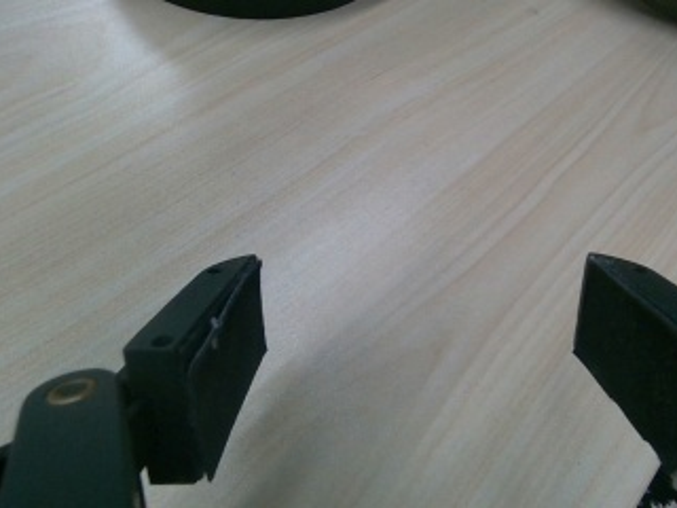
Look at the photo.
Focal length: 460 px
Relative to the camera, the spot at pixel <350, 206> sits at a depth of 162 mm.
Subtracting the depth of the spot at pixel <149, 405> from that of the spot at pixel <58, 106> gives 104 mm.
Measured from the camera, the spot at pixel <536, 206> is 167 mm away.
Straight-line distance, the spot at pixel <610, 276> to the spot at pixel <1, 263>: 163 mm.
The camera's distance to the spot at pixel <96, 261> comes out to 146 mm.
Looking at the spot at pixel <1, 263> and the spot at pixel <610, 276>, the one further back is the spot at pixel <1, 263>.
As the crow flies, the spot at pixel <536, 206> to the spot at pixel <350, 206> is 70 mm.
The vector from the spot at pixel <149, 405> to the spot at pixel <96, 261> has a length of 93 mm.
